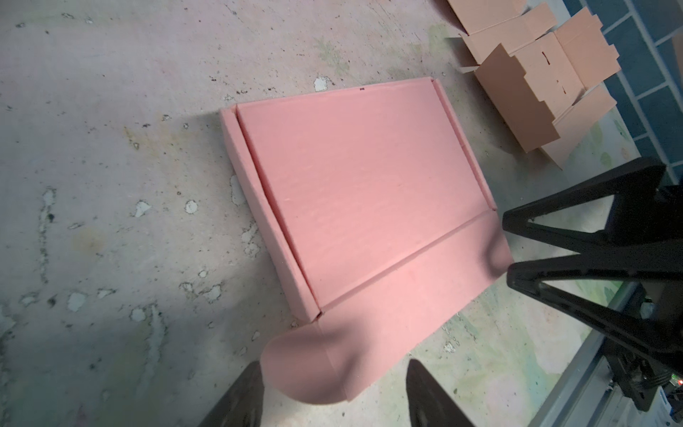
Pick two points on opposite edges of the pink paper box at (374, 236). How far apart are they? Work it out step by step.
True span ≈ 14.9 cm
Edge pixels: (350, 88), (395, 362)
Span in pixels = √((395 − 350)² + (362 − 88)²) = 278 px
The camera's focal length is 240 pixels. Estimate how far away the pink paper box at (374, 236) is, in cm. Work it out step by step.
Depth = focal length × true span ÷ span in pixels = 240 × 14.9 ÷ 278 = 12.9 cm
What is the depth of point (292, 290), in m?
0.12
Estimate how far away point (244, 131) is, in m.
0.12
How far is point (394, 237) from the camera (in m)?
0.14
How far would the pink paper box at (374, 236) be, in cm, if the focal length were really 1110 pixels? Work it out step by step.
Depth = focal length × true span ÷ span in pixels = 1110 × 14.9 ÷ 278 = 59.5 cm
